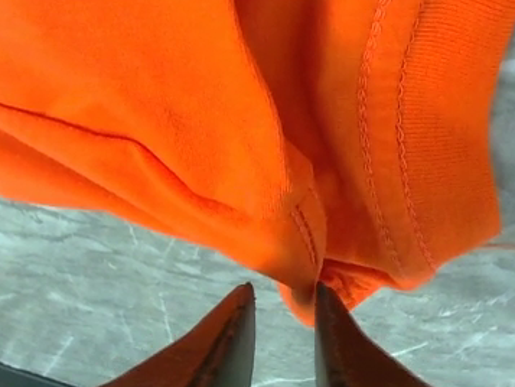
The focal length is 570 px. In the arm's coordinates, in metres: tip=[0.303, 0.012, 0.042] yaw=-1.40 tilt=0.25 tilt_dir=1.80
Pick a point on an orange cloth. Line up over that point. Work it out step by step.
Orange cloth: pixel (248, 72)
Going straight down, the gripper lands at: (283, 296)
Offset right in the image: about -0.006 m
Offset up in the image: about 0.064 m
Image right, in the arm's axes = (cos(yaw), sin(yaw)) = (cos(-1.40), sin(-1.40)) = (0.170, -0.985)
Image up, in the arm's axes = (-sin(yaw), cos(yaw)) = (0.985, 0.170)
Move = offset right * image right + offset up * image up = -0.006 * (0.170, -0.985) + 0.064 * (0.985, 0.170) = (0.062, 0.017) m
New position = tip + move = (0.303, 0.012) + (0.062, 0.017) = (0.365, 0.029) m
Length of the move = sqrt(0.062^2 + 0.017^2) = 0.064 m
Lined up to begin with (within 0.02 m)? 0.064 >= 0.02, so no
